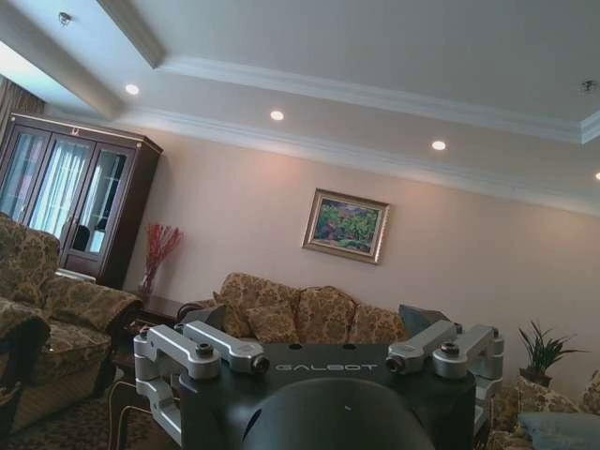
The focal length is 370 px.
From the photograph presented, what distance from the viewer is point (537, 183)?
11.731 ft

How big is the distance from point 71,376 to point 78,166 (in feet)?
7.958

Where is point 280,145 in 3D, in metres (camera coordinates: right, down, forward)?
(-0.155, -0.881, 3.940)

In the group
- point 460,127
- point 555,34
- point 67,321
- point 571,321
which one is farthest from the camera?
point 571,321

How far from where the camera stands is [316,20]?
222.9cm

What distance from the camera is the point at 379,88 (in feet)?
9.311

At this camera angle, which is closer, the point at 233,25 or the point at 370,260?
the point at 233,25

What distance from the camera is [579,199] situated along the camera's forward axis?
11.739ft

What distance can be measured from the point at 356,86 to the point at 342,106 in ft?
0.648

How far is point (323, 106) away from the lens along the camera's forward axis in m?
3.084

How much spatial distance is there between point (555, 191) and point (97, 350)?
4141 millimetres

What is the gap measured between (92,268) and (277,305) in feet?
5.970

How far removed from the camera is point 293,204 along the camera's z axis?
12.571ft

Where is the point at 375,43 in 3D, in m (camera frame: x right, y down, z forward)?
(0.509, -1.171, 2.314)

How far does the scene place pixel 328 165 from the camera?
386.3 cm

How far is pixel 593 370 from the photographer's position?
326.7cm

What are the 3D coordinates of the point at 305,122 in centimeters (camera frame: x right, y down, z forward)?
(9.4, -100.8, 350.2)

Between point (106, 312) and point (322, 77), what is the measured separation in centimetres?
229.2

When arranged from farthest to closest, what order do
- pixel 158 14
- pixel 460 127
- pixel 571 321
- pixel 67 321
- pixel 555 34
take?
pixel 571 321, pixel 460 127, pixel 158 14, pixel 67 321, pixel 555 34

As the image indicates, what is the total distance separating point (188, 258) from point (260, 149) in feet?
4.533

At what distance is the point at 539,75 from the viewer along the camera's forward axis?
7.374 ft

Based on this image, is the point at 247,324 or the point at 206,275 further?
the point at 206,275

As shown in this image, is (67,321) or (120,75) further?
(120,75)
